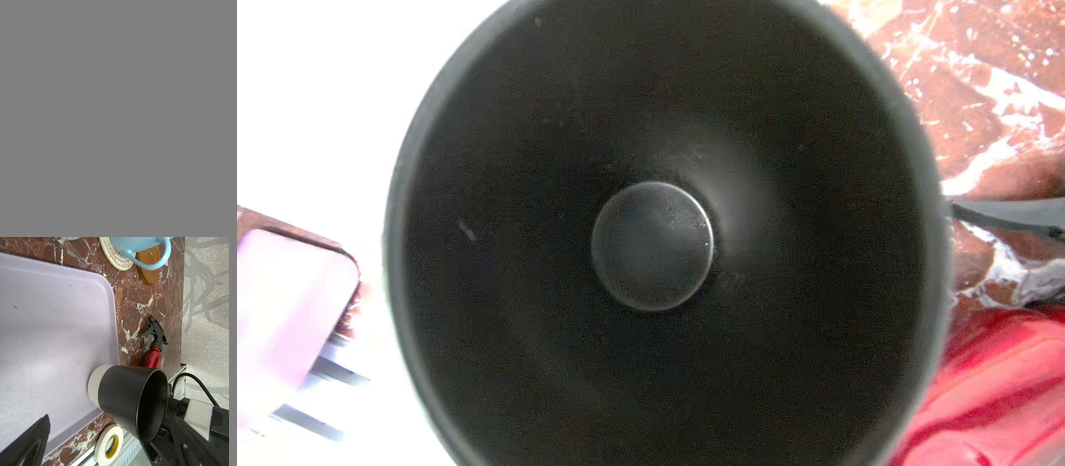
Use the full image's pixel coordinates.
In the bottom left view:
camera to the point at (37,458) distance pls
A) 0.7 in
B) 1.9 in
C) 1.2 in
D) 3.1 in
D

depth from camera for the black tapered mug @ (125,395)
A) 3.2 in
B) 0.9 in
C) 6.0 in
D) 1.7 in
C

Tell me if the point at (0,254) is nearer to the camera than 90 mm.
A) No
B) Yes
A

